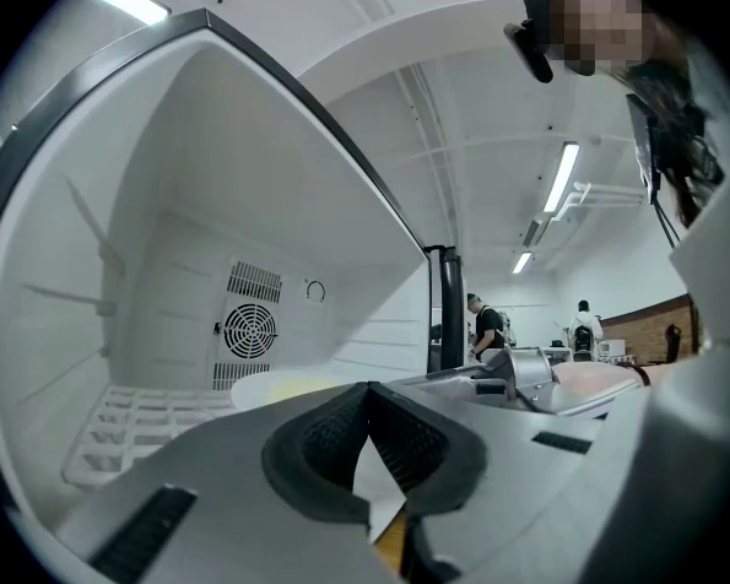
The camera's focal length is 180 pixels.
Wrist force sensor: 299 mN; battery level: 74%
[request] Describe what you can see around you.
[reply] My gripper is in front of an open white compartment that looks like the inside of a small fridge, with a round fan grille on its back wall and a white rack at the lower left. To the right is a white room with ceiling lights, where two people stand in the background. Someone with a blurred face is close by at the upper right.
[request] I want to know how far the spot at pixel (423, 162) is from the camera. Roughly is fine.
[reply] 214 cm
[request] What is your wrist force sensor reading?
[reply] My wrist force sensor reads 299 mN.
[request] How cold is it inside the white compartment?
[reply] I can't tell its temperature from a photo.
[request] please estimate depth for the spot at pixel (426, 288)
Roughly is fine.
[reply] 29 cm
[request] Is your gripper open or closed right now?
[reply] The dark fingertips meet at their far ends, so it looks closed or nearly closed.
